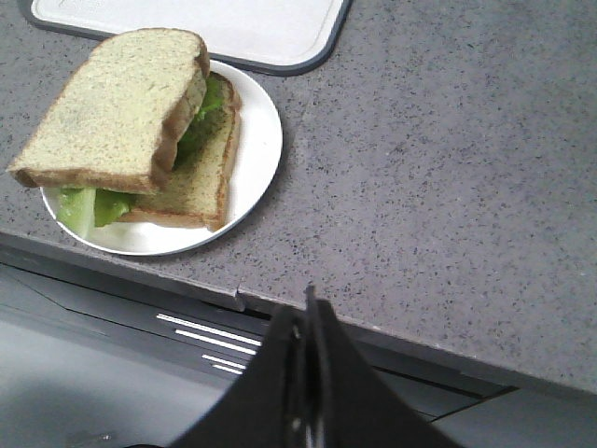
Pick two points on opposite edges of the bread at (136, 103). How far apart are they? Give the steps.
Real size ~ 14.0 cm
Opposite edges: (79, 186), (187, 31)
Size in pixels = sqrt((187 - 79)**2 + (186 - 31)**2) = 189 px
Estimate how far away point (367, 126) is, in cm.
37.7
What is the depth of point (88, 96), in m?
0.328
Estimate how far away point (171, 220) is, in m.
0.329
